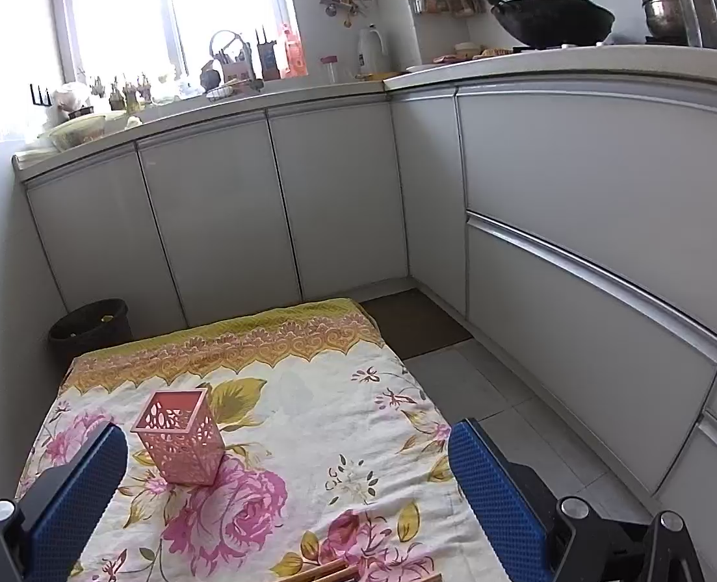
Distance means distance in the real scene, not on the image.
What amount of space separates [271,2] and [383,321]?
152.7 cm

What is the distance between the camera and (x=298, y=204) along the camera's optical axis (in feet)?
4.068

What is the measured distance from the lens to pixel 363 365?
624 millimetres

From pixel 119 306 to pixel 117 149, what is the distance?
0.479m

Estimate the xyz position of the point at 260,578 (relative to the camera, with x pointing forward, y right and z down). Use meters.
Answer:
(0.307, -0.083, 0.278)

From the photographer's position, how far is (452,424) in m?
0.902

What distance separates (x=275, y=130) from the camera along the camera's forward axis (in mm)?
1131

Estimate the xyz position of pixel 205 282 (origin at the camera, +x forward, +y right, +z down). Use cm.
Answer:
(122.3, -48.9, -3.2)

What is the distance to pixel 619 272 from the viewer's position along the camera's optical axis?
57.6cm

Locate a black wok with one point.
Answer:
(556, 17)

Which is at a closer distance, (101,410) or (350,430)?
(350,430)

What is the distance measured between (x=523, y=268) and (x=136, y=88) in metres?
1.640

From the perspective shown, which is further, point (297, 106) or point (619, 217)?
point (297, 106)

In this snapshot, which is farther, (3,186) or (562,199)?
(3,186)

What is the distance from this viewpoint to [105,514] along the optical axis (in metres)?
0.363

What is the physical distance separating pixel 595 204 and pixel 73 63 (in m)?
2.010

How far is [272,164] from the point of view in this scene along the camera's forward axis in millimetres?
1165

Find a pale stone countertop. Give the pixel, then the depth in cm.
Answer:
(587,60), 47.2 cm

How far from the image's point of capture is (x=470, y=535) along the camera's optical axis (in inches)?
13.11
